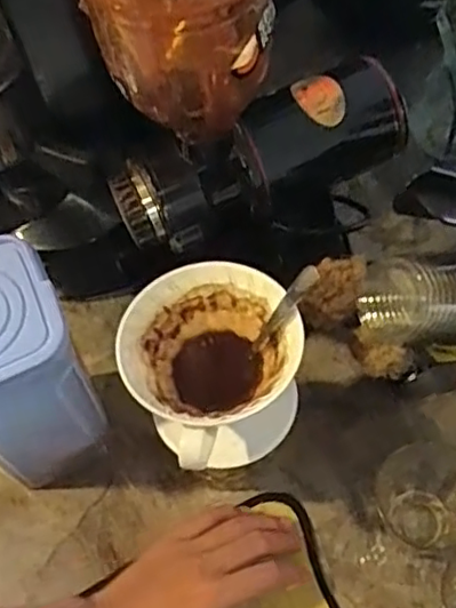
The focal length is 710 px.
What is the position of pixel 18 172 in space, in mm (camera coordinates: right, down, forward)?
(-161, -102, 576)

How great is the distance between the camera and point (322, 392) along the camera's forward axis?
614 millimetres

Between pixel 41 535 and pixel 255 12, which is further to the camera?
pixel 41 535

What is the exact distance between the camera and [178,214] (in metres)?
0.52

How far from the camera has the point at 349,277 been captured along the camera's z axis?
48.5cm

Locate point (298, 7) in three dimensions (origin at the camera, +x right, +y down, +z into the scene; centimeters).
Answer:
(8.3, -33.7, 83.4)

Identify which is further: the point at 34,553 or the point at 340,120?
the point at 34,553

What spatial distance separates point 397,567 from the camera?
1.741 ft

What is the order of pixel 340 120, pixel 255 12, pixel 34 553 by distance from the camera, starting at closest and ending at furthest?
pixel 255 12 → pixel 340 120 → pixel 34 553

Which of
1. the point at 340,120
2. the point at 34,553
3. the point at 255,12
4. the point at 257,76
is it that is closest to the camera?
the point at 255,12

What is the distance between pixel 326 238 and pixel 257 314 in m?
0.12

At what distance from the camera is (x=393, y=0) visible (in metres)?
0.86

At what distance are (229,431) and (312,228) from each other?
0.17m

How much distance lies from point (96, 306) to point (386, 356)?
0.31 m

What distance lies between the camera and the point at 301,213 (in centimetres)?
54.5

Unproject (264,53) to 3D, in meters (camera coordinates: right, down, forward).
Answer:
(0.021, -0.140, 0.409)

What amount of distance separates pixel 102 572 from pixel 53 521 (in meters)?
0.06

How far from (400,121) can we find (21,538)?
43.7 cm

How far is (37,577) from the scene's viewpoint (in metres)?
0.55

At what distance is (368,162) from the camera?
54.0cm

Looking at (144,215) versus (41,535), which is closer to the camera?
(144,215)

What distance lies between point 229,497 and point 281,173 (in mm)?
259

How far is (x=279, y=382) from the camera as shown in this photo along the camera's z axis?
431 millimetres
